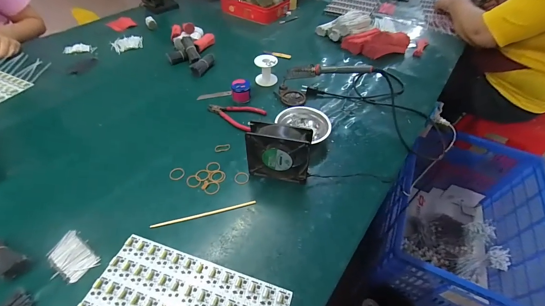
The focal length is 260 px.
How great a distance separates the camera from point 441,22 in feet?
3.556

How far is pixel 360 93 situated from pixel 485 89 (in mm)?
716

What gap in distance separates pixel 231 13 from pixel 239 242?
0.949m

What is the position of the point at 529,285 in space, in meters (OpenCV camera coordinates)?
(0.810, 0.420, 0.815)

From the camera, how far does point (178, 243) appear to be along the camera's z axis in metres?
0.446

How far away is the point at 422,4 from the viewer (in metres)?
1.233

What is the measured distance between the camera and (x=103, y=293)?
389 mm

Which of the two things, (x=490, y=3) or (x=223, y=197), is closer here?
(x=223, y=197)

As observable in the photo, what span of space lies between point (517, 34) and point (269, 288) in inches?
46.72

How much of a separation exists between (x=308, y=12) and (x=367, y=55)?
1.377 feet

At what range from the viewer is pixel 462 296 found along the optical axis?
0.727 m

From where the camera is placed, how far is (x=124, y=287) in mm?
395

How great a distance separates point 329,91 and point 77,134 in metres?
0.656

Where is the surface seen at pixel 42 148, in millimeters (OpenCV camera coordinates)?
(-525, -11, 591)

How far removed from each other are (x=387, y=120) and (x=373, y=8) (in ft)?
2.654

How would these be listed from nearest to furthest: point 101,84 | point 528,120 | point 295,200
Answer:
point 295,200, point 101,84, point 528,120

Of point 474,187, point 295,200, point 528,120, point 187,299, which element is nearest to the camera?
point 187,299

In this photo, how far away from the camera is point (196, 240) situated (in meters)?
0.451

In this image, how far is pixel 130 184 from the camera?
0.515m

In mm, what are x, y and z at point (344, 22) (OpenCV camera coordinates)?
(249, -452, 896)

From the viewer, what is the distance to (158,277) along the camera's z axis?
40.5 cm

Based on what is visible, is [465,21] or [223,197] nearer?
[223,197]

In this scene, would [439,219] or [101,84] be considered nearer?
[101,84]
